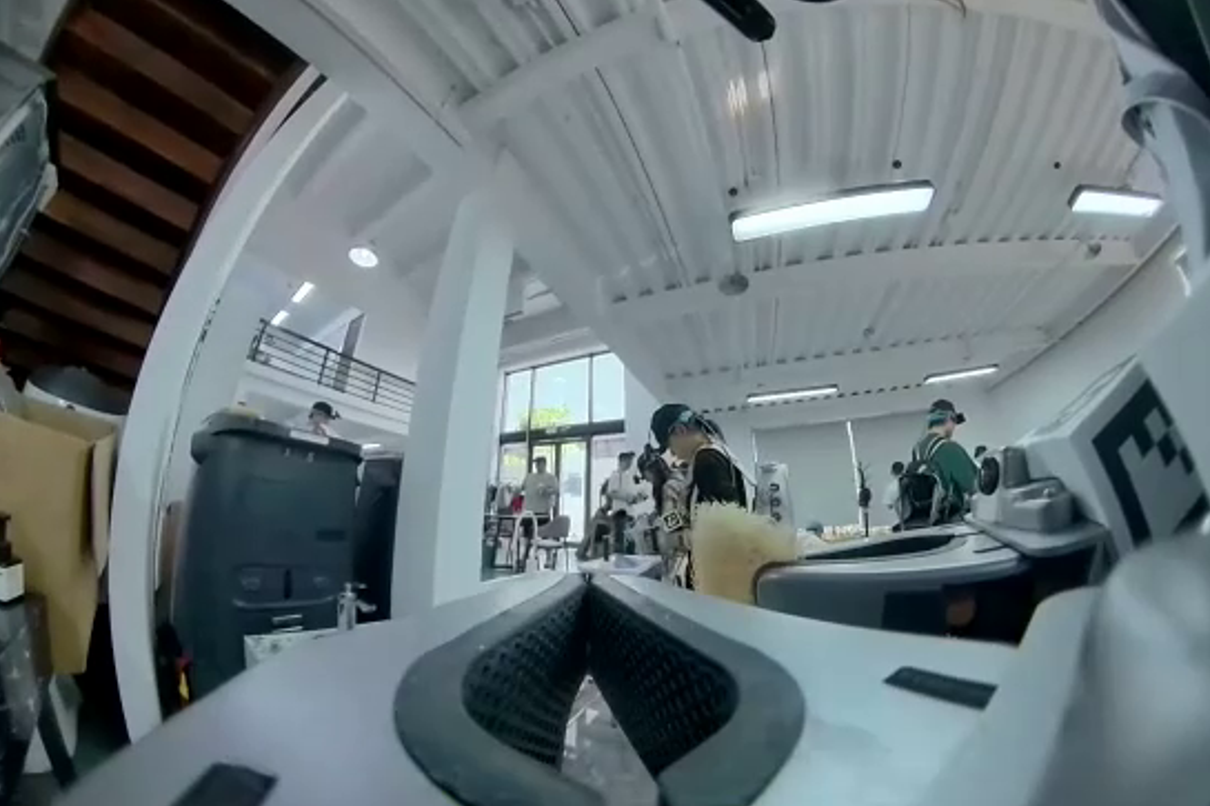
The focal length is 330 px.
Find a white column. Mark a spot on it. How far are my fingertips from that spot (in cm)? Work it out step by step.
Where the fingertips would meet: at (603, 571), depth ≈ 11.0 cm
White column: at (454, 427), depth ≈ 119.5 cm
Forward = object depth - fingertip depth = 119.5 - 11.0 = 108.5 cm
Right of the fingertips ≈ -47.5 cm
Down from the fingertips ≈ -1.5 cm
Distance = √(forward² + right² + down²) = √(108.5² + (-47.5)² + (-1.5)²) = 118.5 cm
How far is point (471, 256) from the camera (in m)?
1.406
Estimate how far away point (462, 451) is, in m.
1.216
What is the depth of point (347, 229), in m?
2.357
